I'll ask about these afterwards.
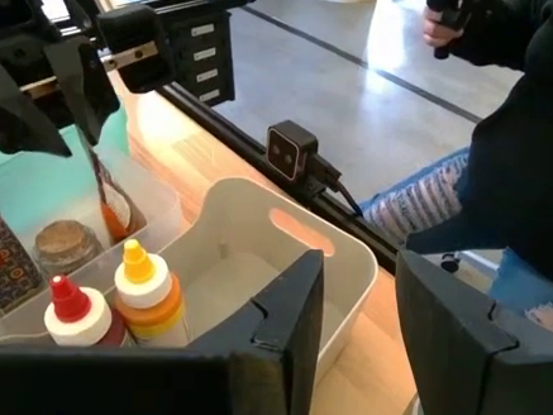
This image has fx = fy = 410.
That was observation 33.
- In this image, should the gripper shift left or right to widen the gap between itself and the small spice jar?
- Right.
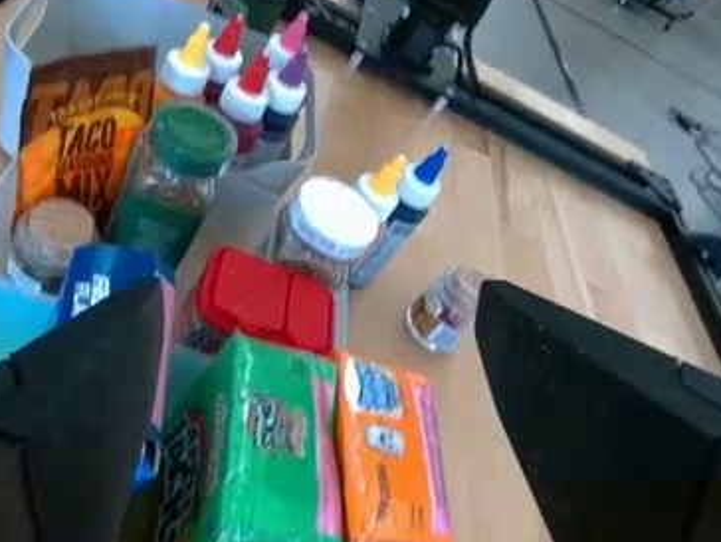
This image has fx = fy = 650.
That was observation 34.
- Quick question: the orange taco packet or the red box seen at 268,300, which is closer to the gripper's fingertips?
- The red box.
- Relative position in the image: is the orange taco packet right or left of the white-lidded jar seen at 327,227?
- Left.
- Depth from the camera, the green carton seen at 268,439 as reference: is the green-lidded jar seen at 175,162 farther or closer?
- Farther.
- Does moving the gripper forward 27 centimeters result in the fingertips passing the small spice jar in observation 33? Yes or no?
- Yes.
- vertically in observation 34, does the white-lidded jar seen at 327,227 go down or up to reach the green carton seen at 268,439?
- Down.
